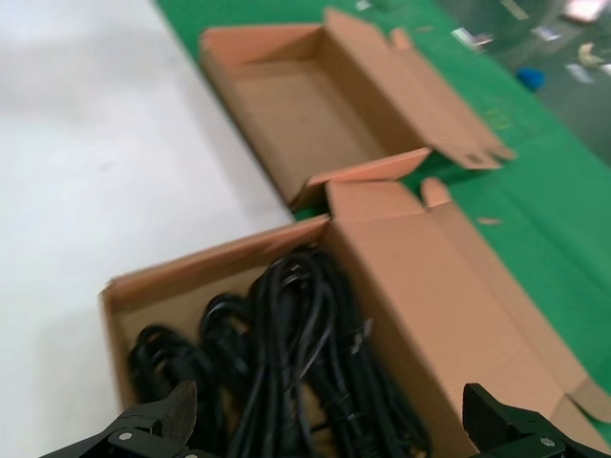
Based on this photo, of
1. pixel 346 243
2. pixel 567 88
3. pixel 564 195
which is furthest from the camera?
pixel 567 88

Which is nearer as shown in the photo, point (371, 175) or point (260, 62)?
point (371, 175)

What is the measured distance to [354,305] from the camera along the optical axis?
0.30m

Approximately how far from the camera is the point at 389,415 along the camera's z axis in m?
0.28

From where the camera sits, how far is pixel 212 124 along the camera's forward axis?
1.375ft

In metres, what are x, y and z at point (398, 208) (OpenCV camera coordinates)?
(0.100, -0.026, 0.414)

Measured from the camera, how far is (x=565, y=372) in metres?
0.38

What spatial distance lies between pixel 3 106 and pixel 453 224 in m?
0.49

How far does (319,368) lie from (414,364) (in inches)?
2.86

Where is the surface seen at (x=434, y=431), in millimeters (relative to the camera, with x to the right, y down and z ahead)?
(96, 151, 279)

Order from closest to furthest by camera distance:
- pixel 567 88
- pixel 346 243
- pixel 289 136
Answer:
1. pixel 346 243
2. pixel 289 136
3. pixel 567 88

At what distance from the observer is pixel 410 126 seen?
1.487 ft

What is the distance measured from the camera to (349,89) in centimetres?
51.5

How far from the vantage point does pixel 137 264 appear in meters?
0.31

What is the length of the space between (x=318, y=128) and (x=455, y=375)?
1.065 feet

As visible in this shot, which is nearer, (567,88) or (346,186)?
(346,186)

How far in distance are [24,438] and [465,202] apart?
48.6cm

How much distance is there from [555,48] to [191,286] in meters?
3.54

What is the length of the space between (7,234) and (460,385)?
37.0cm

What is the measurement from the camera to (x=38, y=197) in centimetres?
31.2

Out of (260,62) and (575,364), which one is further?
(260,62)

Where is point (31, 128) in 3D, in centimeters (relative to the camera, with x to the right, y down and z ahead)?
(-25.9, -9.7, 34.6)

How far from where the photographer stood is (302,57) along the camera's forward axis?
1.785 feet
